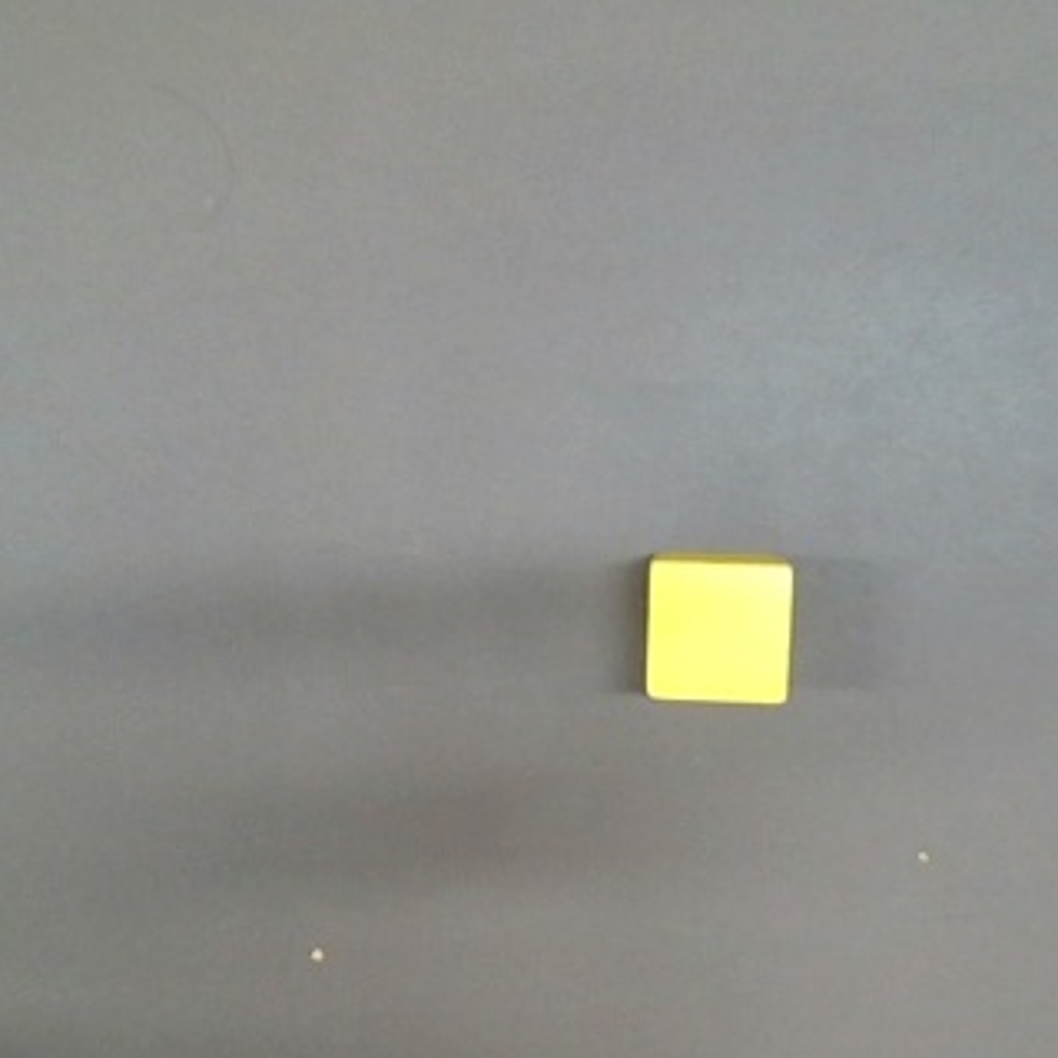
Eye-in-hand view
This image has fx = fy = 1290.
Operator: open gripper how much for the yellow block in cm?
Robot: 5.2cm
Operator: Depth to the yellow block, please. (Unit: cm)
Robot: 45.3cm
